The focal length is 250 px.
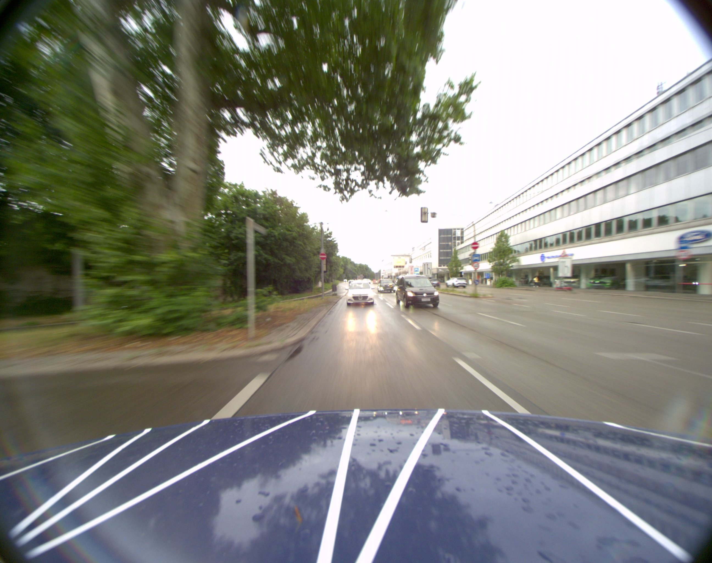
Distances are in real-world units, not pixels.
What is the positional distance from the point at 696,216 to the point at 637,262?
6.93 m

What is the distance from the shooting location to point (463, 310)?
40.5 feet

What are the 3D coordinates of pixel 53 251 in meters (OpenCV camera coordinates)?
(-19.48, -2.08, 16.02)

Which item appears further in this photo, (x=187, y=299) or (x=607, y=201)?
(x=607, y=201)

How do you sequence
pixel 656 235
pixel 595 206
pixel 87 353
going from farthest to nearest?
pixel 595 206, pixel 656 235, pixel 87 353

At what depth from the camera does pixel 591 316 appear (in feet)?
31.3

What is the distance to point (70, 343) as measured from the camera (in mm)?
7151

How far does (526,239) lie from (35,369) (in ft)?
161

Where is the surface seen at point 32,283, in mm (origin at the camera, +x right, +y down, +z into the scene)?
(-18043, -43, 13859)

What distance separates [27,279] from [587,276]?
168 ft

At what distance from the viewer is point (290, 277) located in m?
28.6

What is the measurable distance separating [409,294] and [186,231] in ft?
33.6

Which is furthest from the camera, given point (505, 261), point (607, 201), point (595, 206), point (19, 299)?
point (505, 261)

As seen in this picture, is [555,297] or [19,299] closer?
[19,299]

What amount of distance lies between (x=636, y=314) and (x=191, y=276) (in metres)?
16.5

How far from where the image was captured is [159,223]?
22.4 ft

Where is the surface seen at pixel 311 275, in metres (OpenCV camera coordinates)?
(-6.49, -1.24, 35.49)

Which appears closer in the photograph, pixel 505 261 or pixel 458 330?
pixel 458 330

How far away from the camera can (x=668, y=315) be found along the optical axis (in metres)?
9.73

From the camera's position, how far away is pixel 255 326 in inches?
342

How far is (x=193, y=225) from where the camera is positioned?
6.36 metres

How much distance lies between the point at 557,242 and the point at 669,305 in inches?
1187

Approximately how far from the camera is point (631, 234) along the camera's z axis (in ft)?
74.0
